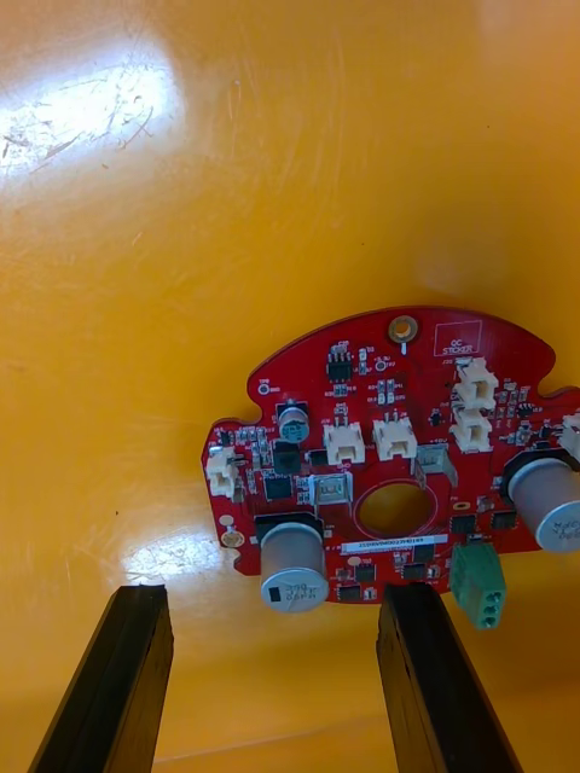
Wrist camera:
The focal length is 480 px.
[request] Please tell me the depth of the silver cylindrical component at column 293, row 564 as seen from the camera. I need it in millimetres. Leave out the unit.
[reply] 107
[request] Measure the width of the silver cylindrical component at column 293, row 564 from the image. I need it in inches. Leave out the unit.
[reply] 0.6
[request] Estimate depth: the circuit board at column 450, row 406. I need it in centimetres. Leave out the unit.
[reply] 10.6
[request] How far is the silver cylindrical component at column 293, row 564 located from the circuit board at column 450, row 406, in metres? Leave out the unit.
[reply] 0.050
